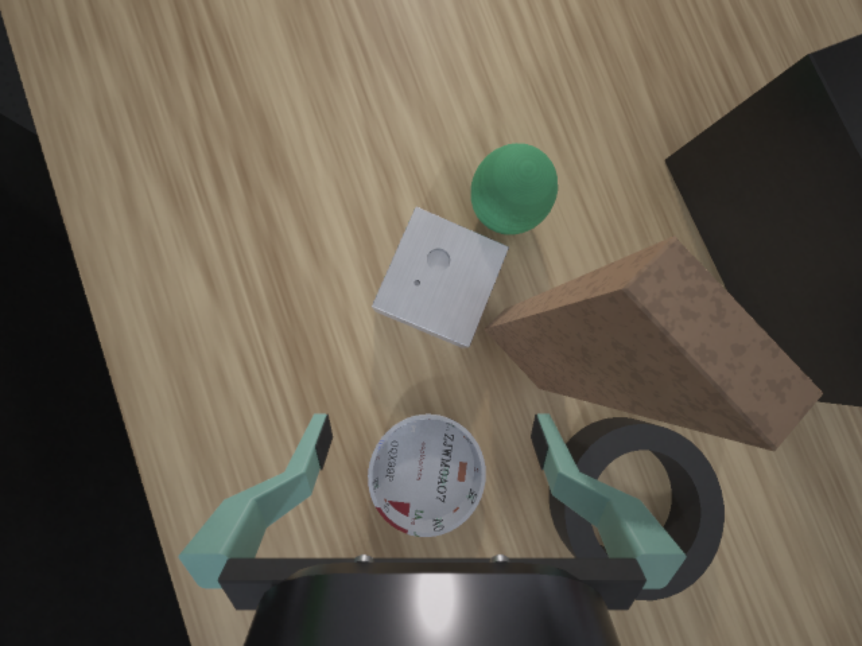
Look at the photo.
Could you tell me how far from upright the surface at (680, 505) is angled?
0 degrees
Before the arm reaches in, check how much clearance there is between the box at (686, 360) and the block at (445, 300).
0.9 cm
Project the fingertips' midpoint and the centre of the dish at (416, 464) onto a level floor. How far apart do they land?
4.7 cm
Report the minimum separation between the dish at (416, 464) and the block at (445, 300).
4.8 cm
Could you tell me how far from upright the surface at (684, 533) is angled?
0 degrees
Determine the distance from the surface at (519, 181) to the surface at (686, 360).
14.3 cm
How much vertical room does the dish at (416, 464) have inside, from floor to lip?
1.1 cm
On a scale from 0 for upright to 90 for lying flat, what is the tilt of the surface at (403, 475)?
90 degrees
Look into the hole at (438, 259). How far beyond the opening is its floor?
0.5 cm
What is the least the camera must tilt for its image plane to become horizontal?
7 degrees
